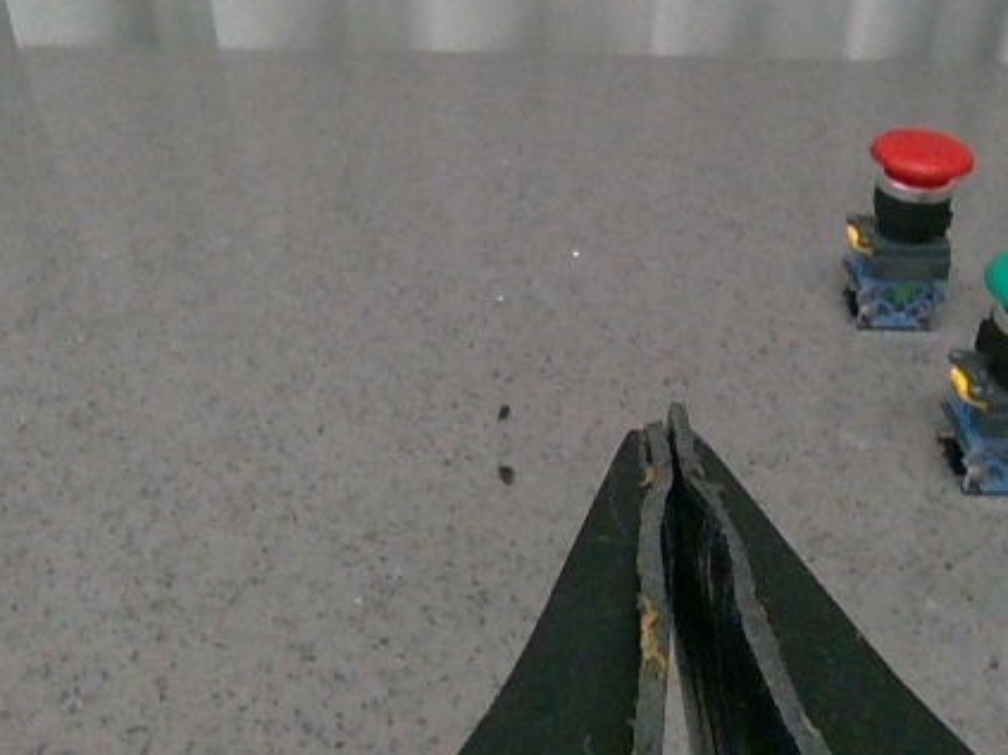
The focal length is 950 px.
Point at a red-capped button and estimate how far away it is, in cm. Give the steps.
Pixel: (928, 160)
Endpoints: (875, 159), (973, 159)
Apparent size = 973 − 875 = 98 px
True size ≈ 3.6 cm
Distance = focal length × true size ÷ apparent size = 950 × 3.6 ÷ 98 = 34.9 cm
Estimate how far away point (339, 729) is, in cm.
23.5
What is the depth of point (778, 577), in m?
0.075
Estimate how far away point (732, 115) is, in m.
0.585
